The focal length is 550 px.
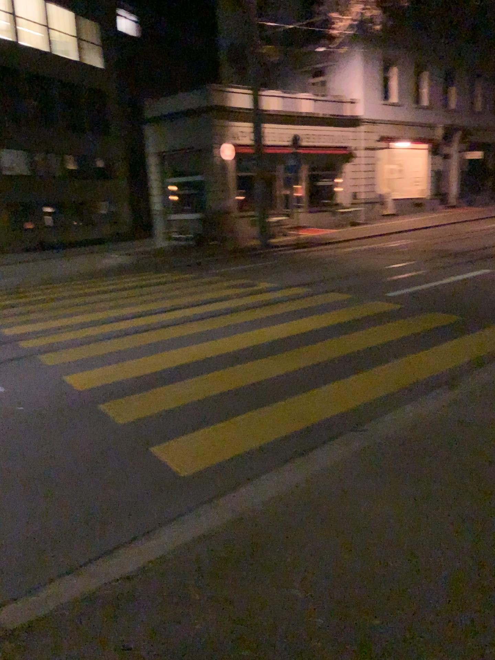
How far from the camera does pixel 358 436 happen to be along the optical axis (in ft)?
13.4

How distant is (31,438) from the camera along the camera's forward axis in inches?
167

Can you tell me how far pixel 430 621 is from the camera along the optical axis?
2141mm

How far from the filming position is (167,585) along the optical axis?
2.50 metres

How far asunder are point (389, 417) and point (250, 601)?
92.6 inches

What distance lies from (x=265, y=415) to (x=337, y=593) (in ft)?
7.31

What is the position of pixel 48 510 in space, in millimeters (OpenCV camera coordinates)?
(-1195, 1136, 3320)

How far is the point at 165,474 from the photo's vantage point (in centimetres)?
369

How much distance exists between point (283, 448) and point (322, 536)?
1202mm

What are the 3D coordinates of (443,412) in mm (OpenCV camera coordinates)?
(1554, 708, 4328)

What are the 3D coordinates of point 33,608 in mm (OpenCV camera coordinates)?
(-937, 1257, 2414)

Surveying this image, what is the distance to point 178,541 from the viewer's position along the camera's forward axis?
290cm

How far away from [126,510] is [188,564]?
757mm

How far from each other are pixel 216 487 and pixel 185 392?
62.0 inches

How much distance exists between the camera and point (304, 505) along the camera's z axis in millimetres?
3131

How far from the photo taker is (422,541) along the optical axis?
2.69 meters

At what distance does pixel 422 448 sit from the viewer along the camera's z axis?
374 cm
